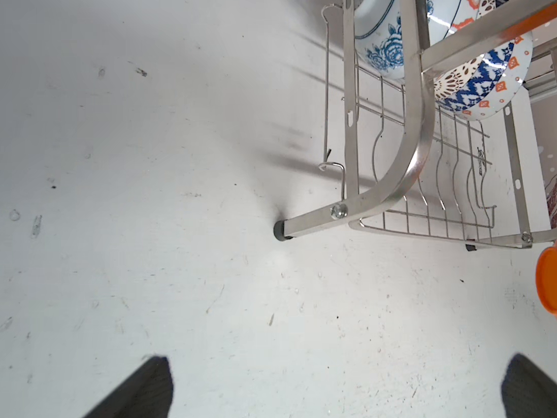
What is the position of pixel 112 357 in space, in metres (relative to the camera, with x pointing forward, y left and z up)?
(0.224, 0.091, -0.078)

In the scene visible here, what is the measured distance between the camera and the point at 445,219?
424mm

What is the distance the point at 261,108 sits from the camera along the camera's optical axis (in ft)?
0.976

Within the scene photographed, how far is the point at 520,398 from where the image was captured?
0.081 m

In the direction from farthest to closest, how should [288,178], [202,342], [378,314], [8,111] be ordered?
[378,314]
[288,178]
[202,342]
[8,111]

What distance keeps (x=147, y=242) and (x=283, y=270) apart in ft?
0.342

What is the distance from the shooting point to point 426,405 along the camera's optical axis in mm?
360

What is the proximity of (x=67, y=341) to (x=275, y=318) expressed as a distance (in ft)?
0.427

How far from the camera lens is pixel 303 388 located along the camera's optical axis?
0.938ft

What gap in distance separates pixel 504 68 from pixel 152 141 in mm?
305

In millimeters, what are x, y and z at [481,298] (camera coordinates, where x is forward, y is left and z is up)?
(451, -285, -117)

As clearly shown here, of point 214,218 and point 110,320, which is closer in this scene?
point 110,320

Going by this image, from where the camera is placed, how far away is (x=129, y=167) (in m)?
0.239

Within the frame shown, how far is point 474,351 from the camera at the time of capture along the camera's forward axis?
42.2cm

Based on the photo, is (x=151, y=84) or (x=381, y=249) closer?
(x=151, y=84)

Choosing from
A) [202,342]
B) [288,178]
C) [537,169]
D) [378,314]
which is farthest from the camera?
[537,169]

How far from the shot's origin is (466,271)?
17.32 inches

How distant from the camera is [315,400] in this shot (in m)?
0.290

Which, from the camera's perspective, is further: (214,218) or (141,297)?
(214,218)

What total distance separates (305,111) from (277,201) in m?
0.090

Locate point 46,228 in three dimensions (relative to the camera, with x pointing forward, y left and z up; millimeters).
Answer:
(215, 124, -8)

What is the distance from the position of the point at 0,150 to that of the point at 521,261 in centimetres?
66.3

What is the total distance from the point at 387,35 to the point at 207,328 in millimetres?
244
